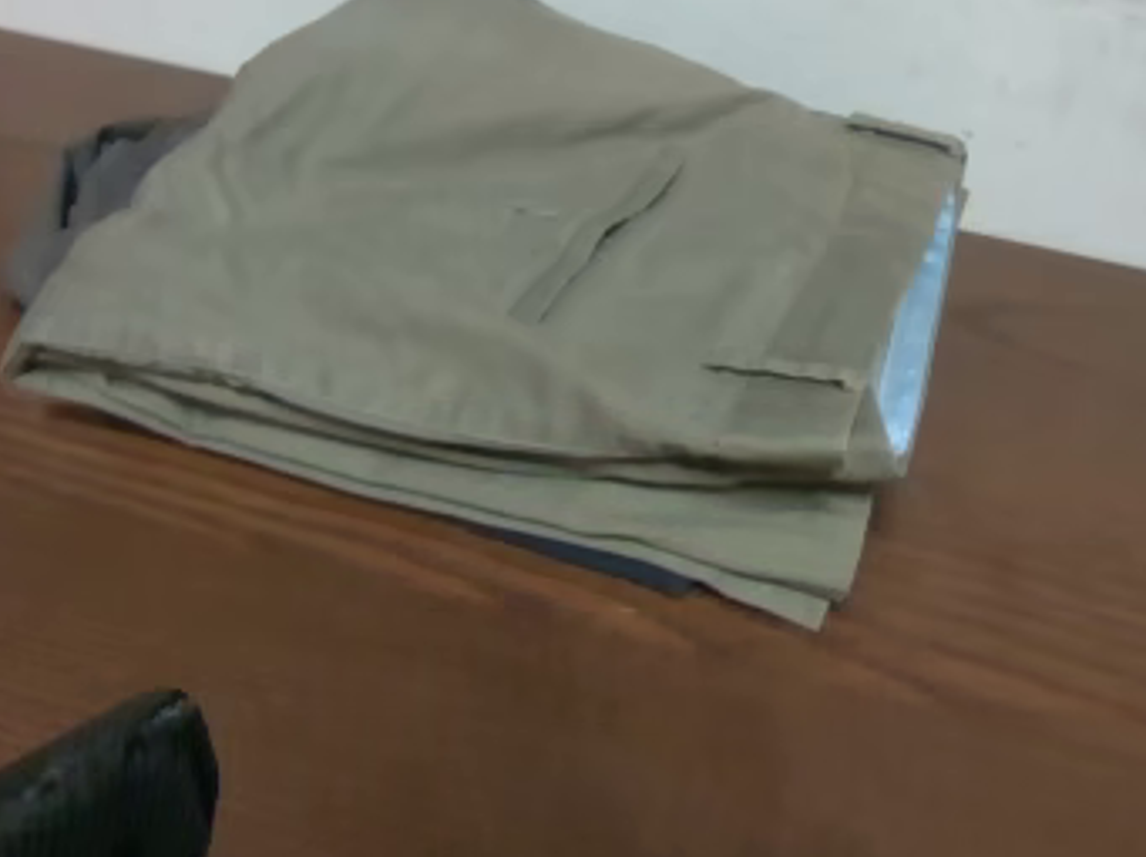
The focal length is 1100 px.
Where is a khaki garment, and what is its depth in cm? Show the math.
Pixel: (499, 277)
Opposite edges: (168, 158), (875, 373)
Size in the image = √((875 − 168)² + (373 − 158)²) = 739 px
True size ≈ 26.0 cm
Depth = focal length × true size ÷ size in the image = 1100 × 26.0 ÷ 739 = 38.7 cm
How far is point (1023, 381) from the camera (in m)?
0.483
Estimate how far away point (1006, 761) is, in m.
0.304
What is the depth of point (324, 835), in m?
0.254
